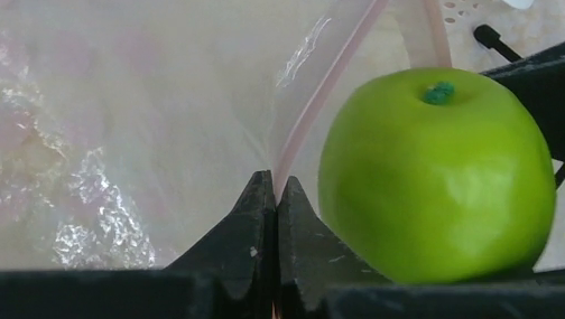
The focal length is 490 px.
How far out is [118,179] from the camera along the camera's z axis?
0.290 m

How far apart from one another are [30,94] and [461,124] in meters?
0.241

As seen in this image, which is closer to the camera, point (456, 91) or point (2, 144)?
point (456, 91)

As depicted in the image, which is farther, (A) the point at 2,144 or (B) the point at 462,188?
(A) the point at 2,144

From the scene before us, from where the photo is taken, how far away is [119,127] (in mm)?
294

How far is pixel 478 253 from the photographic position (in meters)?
0.135

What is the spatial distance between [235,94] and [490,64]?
25.6 centimetres

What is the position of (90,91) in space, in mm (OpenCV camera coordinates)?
(-117, -42, 290)

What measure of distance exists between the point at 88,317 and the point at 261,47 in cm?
29.4

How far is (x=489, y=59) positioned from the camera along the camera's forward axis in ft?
1.444

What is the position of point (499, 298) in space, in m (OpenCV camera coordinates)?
(0.015, 0.010, 0.034)

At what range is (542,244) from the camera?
0.144 meters

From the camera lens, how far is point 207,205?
31.1cm

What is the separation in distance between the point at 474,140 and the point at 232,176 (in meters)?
0.203

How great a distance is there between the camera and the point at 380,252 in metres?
0.144

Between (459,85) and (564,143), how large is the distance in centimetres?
7.3

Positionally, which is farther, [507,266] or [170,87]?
[170,87]

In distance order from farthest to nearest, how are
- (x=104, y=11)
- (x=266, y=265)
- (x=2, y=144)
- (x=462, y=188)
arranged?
1. (x=104, y=11)
2. (x=2, y=144)
3. (x=462, y=188)
4. (x=266, y=265)

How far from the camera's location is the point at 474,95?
15.1cm

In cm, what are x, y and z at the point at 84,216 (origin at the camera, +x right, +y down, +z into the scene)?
(-11.4, 3.3, 27.9)

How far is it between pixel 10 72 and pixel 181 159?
0.111m

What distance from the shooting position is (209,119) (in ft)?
1.046

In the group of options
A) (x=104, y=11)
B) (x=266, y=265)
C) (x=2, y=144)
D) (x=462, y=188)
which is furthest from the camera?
(x=104, y=11)
